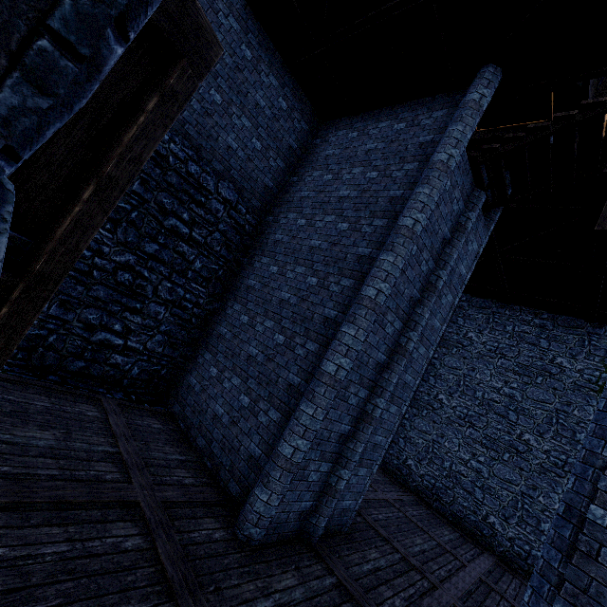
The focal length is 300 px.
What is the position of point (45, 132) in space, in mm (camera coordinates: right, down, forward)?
(-673, -446, 791)

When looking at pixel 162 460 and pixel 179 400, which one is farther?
pixel 179 400

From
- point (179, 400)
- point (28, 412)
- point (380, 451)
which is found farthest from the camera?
point (179, 400)

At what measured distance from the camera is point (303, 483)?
17.2 ft

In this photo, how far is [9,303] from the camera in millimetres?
1147

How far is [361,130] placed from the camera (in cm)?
845

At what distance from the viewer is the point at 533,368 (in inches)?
514

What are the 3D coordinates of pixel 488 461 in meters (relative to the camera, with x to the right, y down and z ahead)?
(7.67, 6.54, 12.56)

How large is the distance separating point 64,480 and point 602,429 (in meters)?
7.12

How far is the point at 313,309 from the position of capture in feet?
21.3

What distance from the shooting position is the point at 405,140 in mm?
7172

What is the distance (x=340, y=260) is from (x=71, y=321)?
19.0ft

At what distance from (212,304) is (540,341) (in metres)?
13.9

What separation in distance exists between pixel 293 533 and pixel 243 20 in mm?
11539

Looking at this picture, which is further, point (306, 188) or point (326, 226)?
point (306, 188)

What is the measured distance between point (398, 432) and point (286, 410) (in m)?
11.5

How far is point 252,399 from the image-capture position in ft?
20.9

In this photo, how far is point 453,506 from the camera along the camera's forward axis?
495 inches

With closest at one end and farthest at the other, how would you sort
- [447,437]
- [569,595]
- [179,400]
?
[569,595] → [179,400] → [447,437]

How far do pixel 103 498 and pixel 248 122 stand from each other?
8806 millimetres

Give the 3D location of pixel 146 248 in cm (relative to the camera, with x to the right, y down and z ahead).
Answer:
(-363, -126, 703)

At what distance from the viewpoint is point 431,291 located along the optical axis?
6.36 m

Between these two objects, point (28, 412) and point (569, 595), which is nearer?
point (569, 595)
